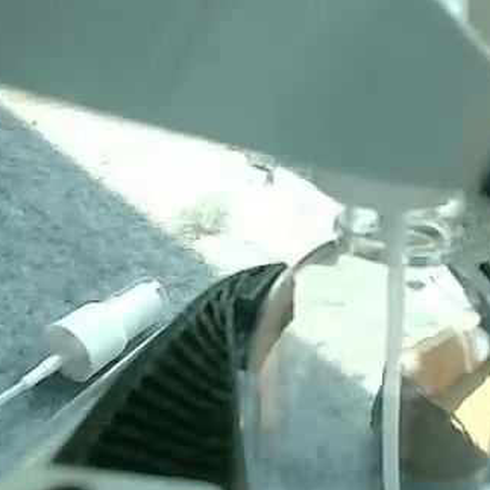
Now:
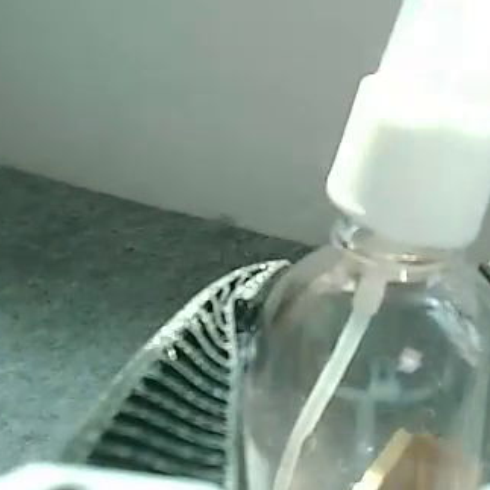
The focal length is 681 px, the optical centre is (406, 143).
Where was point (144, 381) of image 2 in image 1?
on the gripper
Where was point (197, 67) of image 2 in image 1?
out of view
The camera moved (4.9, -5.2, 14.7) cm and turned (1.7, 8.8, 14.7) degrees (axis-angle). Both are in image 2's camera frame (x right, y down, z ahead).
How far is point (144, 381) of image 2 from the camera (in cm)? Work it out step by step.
Same point in image 1: it moves with the camera, so can't triangulate
Depth: about 8.6 cm
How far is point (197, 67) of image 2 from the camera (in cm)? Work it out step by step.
Same point in image 1: out of view, so can't triangulate
Depth: about 34.1 cm
